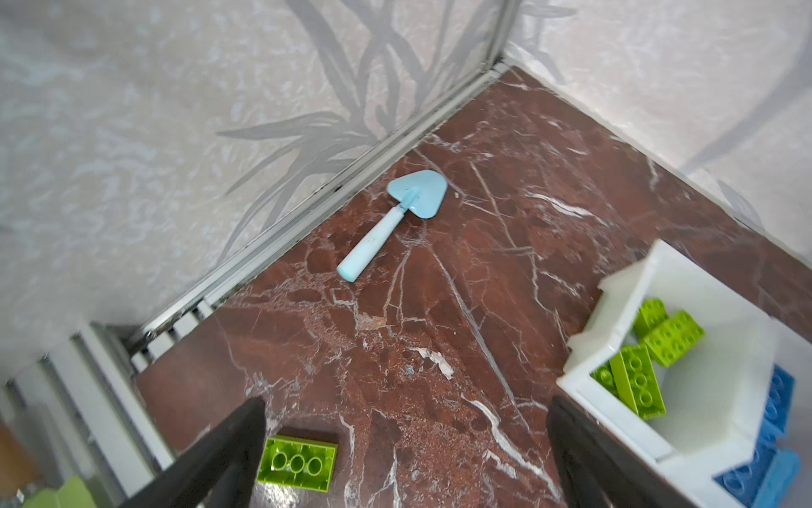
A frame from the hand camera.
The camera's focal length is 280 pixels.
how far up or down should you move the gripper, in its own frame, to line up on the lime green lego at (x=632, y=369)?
Down by 14.9 cm.
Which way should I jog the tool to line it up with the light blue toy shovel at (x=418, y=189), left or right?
Right.
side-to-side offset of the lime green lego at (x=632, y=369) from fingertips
Right by 24.4 cm.
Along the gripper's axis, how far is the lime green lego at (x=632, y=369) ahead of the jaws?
15.2 cm.
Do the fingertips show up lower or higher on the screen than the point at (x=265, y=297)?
Lower.
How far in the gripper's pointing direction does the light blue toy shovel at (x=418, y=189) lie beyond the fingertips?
30.8 cm.
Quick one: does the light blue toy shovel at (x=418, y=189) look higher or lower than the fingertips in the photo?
Higher.
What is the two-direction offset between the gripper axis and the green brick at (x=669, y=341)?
Right by 29.8 cm and down by 13.6 cm.
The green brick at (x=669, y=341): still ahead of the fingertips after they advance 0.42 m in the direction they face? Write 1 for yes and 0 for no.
0
